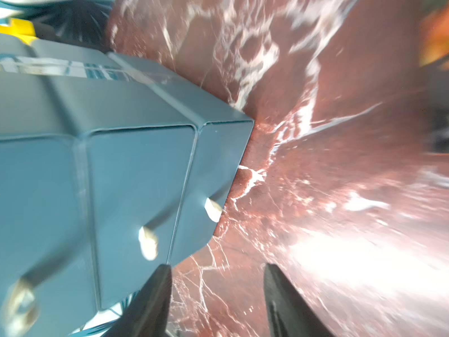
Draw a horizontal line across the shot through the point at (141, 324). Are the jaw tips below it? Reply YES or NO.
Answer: NO.
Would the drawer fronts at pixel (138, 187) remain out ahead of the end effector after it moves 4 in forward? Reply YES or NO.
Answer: NO.
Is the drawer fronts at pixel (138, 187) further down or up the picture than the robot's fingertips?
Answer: Up.
